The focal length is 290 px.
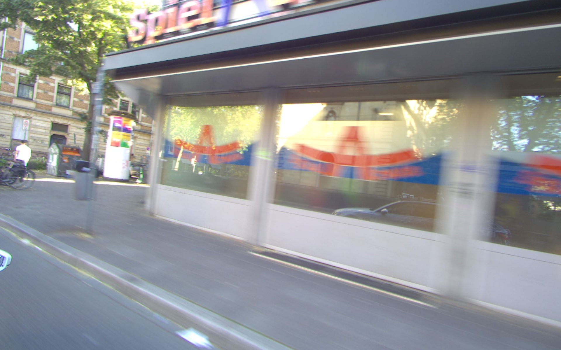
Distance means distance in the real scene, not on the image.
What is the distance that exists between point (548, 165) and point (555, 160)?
9cm

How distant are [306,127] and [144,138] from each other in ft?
108

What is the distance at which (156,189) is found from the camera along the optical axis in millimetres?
7204

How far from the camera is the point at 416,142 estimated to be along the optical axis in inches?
168

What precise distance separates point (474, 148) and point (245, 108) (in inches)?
198

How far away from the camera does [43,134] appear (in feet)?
88.2

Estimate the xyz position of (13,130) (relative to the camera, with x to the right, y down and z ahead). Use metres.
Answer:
(-24.21, -4.57, 26.05)

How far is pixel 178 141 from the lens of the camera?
22.6ft

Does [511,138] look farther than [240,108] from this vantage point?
No

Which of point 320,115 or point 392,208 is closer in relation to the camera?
point 392,208

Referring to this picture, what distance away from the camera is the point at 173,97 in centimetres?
714

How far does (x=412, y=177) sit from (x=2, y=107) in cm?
3420

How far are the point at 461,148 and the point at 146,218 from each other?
6.64 meters

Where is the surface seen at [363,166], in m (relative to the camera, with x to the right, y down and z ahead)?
(1.31, -0.25, 4.64)

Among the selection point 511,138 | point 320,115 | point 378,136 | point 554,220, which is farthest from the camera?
point 320,115

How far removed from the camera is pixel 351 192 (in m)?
4.97

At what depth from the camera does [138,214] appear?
7.46m

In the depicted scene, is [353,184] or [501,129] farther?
[353,184]

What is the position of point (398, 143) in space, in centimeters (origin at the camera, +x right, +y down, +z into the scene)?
(176, -57, 436)

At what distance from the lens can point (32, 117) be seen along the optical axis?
2656 cm

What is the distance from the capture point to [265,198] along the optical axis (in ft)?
18.0

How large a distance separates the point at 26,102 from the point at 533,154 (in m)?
35.3

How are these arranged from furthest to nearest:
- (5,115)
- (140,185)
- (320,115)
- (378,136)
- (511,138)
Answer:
(5,115) > (140,185) > (320,115) > (378,136) > (511,138)
